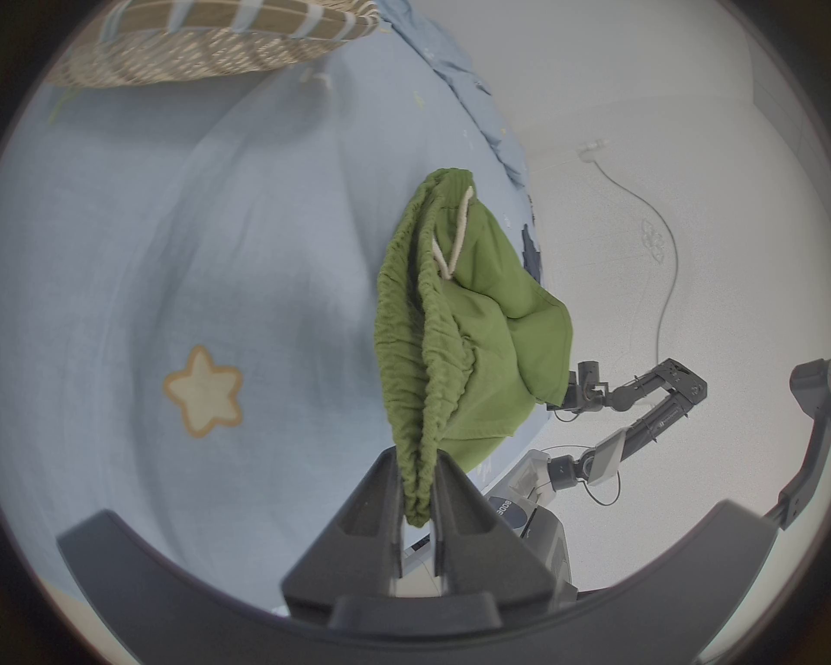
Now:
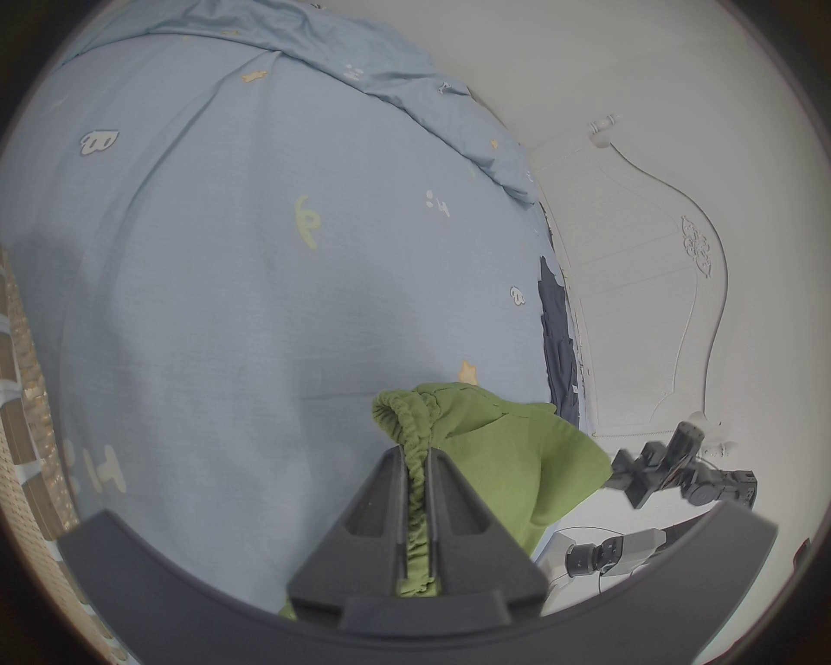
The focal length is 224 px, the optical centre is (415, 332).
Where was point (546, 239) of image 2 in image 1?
[530, 216]
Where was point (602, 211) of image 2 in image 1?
[578, 207]
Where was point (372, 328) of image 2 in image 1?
[441, 155]
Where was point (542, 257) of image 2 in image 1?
[525, 224]
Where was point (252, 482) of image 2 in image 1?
[389, 153]
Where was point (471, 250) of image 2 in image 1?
[483, 174]
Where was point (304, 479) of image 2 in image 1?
[411, 175]
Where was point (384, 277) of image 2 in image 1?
[446, 144]
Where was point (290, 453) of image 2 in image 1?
[408, 160]
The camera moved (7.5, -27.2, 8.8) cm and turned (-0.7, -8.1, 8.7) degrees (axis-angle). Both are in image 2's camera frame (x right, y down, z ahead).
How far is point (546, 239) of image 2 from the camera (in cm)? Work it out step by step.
In image 1: (530, 216)
Lens distortion: too large to triangulate
Depth by eye ~ 73.2 cm
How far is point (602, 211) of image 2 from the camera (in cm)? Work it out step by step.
In image 1: (578, 207)
Lens distortion: too large to triangulate
Depth by eye ~ 67.0 cm
